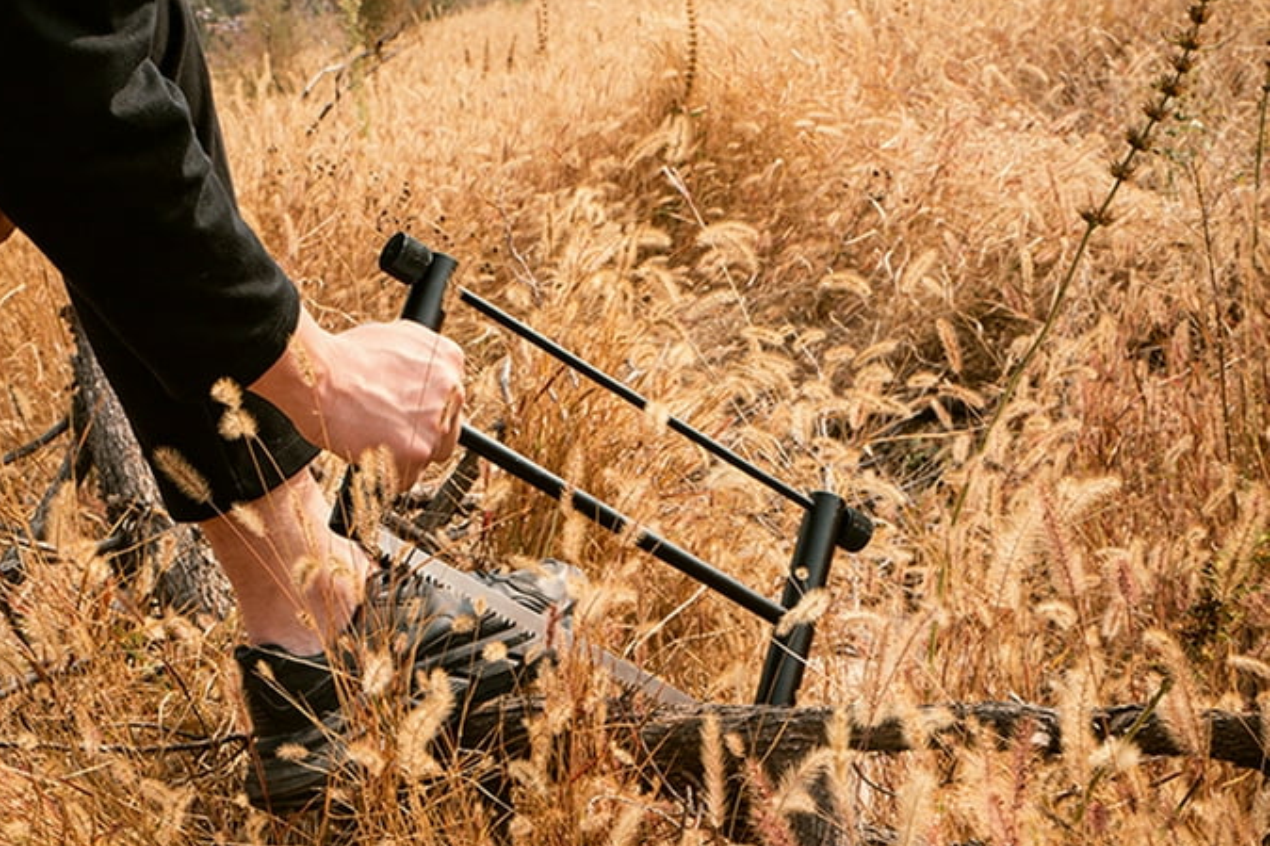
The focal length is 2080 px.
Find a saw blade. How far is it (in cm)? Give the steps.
Position in the image: (528, 617)
Edge pixels: (377, 537), (694, 703)
Apparent size = sqrt((694 - 377)**2 + (703 - 537)**2) = 358 px
Actual size ~ 25.0 cm
Distance from the camera = focal length * actual size / apparent size = 2080 * 25.0 / 358 = 145.3 cm
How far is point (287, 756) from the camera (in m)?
1.396
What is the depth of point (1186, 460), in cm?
182.7
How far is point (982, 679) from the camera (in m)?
1.526
